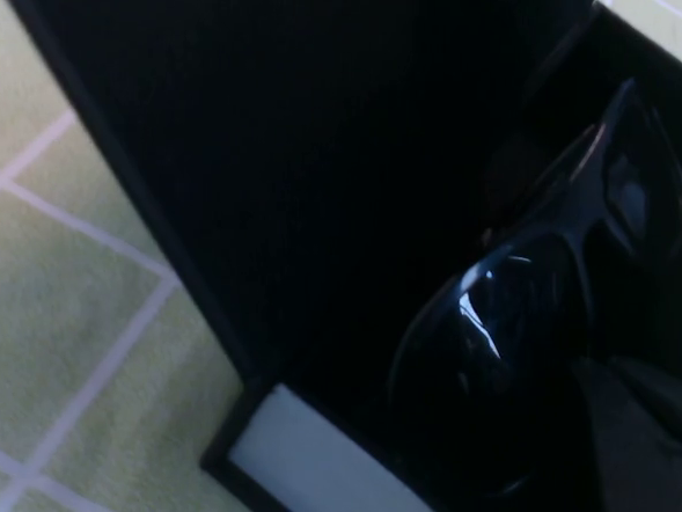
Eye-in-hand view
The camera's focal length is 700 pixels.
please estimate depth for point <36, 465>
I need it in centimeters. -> 11.5
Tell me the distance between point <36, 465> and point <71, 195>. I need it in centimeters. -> 5.7
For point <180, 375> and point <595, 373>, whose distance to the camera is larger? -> point <180, 375>
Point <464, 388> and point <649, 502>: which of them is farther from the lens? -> point <464, 388>
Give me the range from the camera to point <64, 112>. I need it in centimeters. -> 15.7
